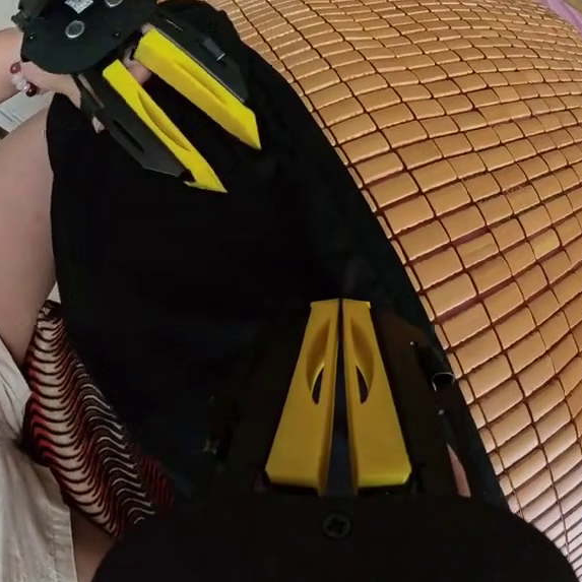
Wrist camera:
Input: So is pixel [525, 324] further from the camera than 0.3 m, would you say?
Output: No
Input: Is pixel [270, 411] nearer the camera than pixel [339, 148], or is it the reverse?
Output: Looks like pixel [270, 411].
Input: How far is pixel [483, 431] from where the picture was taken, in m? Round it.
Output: Roughly 0.16 m from the viewpoint.
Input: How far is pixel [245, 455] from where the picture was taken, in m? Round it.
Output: It's 0.06 m away.
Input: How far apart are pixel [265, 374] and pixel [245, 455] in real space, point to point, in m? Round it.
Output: Best guess: 0.03 m.
